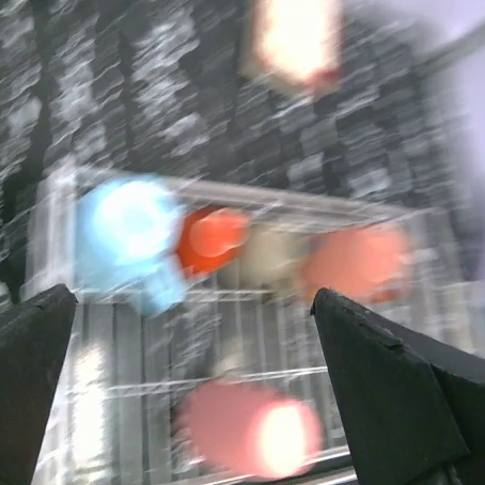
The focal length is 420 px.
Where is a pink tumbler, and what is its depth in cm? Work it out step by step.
Pixel: (248, 431)
Edges: (244, 474), (258, 385)
Size in the image = √((258 - 244)² + (474 - 385)²) = 90 px
Actual size ≈ 6.9 cm
Depth = focal length × actual size / size in the image = 420 × 6.9 / 90 = 32.2 cm
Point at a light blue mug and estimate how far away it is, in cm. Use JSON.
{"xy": [129, 220], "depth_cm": 29.6}
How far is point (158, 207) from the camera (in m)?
0.31
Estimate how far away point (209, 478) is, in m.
0.42
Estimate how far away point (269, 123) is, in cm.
60.5
